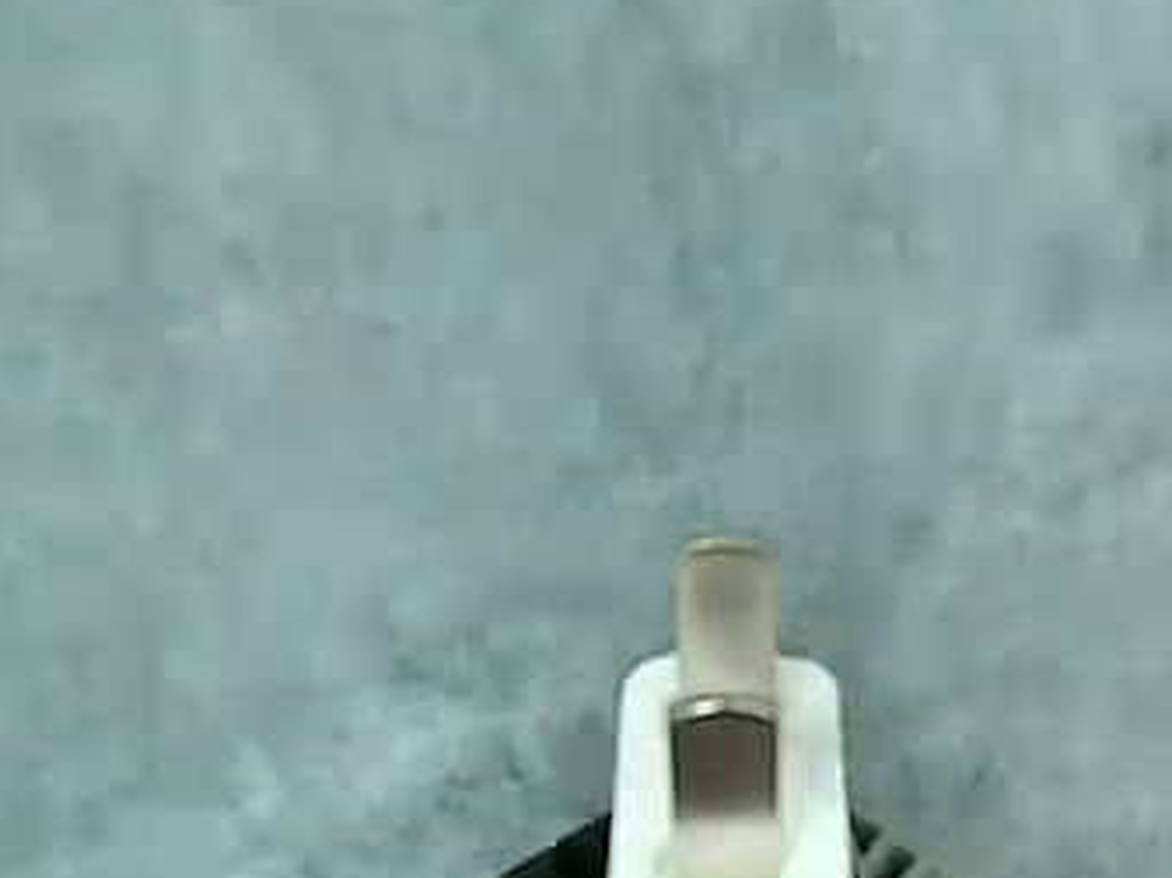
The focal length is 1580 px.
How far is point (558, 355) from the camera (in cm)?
10.6
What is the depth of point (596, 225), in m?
0.101
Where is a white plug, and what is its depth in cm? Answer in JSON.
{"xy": [729, 830], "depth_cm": 10.4}
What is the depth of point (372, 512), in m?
0.111
